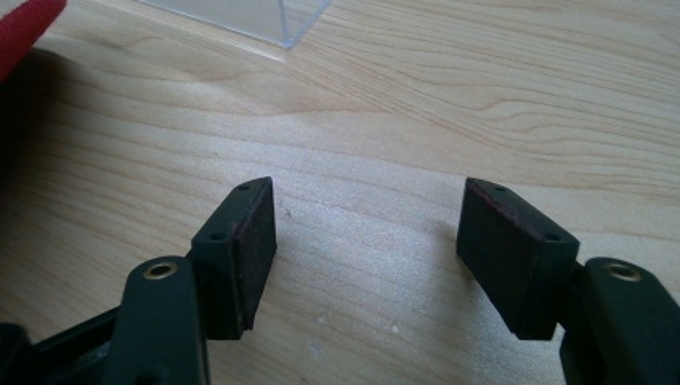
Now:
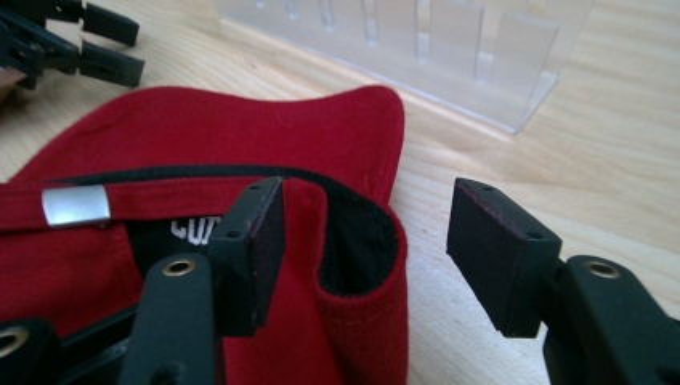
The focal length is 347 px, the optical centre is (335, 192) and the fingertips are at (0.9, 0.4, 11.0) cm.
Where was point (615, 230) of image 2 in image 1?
[402, 159]
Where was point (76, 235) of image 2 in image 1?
out of view
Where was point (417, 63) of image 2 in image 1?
out of view
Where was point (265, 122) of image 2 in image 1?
out of view
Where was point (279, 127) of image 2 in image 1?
out of view
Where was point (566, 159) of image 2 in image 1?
[350, 74]
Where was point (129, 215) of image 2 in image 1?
out of view
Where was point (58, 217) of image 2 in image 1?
out of view
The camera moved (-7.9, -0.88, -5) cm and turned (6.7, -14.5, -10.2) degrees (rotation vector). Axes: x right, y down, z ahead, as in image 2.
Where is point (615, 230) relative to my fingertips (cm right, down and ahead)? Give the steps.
Same point in image 1: (402, 159)
Lens distortion: small
Without the rotation = (402, 159) rotated by (-6.7, 14.5, 10.2) degrees = (501, 220)
Parallax in x = 501 - 615 = -114 px
Pixels from centre = 501 - 335 = 166 px
Depth = (focal length × move right - pixels from centre × move ahead) / parallax = (347 × (-7.9) - 166 × (-5)) / (-114) = (-2741.3 - (-830)) / (-114) = -1911.3 / (-114) = 16.8 cm
Right of the camera = (x - centre x) × depth / focal length = (615 - 335) × 16.8 / 347 = 13.6 cm
Down from the camera = (y - centre y) × depth / focal length = (230 - 192) × 16.8 / 347 = 1.8 cm
Offset = (right, down, depth) - fingertips = (13.6, 1.8, 16.8) - (0.9, 0.4, 11.0) = (12.7, 1.4, 5.8) cm
If I closed now, would that point be between the fingertips? no
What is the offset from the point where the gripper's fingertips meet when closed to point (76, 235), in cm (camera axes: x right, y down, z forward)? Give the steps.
Same point in image 1: out of view, so can't triangulate
Estimated depth ≈ 14.7 cm
Right of the camera = (x - centre x) × depth / focal length = (76 - 335) × 14.7 / 347 = -11.0 cm
Down from the camera = (y - centre y) × depth / focal length = (235 - 192) × 14.7 / 347 = 1.8 cm
Offset = (right, down, depth) - fingertips = (-11.0, 1.8, 14.7) - (0.9, 0.4, 11.0) = (-11.9, 1.4, 3.7) cm
If I closed now, would that point be between the fingertips? no
